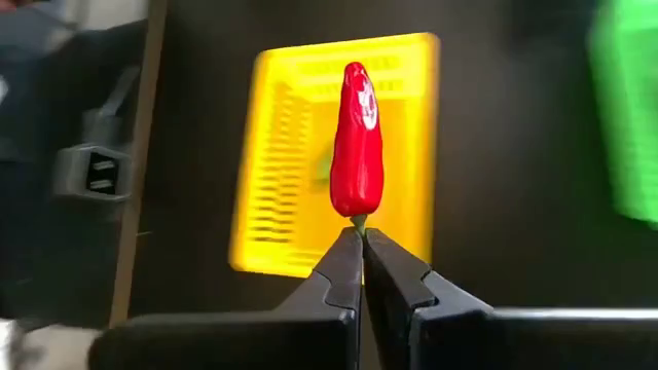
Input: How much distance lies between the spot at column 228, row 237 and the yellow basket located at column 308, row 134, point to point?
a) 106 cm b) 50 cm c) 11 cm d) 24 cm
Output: c
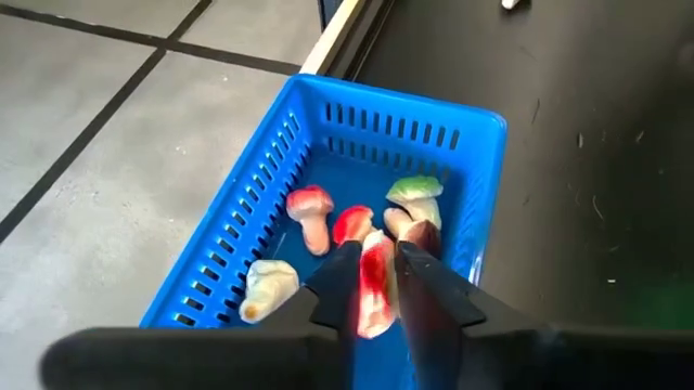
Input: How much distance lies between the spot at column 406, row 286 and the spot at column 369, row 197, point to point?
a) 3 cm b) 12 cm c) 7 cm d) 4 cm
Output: b
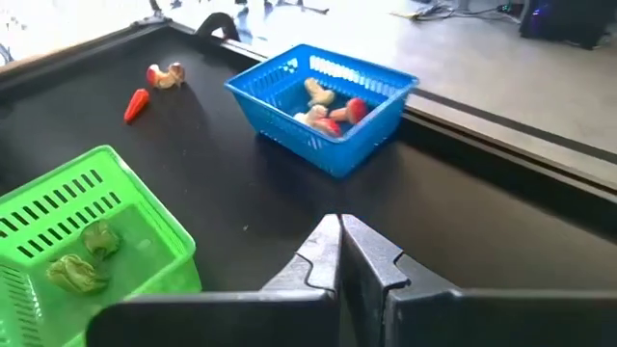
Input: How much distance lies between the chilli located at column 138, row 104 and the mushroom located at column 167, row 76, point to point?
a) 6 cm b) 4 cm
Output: a
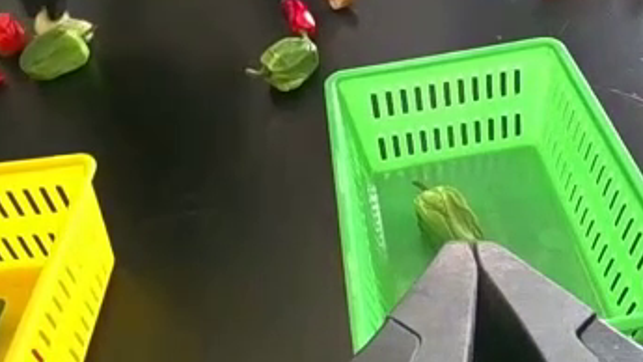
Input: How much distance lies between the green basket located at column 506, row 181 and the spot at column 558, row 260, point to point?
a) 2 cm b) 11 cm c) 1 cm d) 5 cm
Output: d
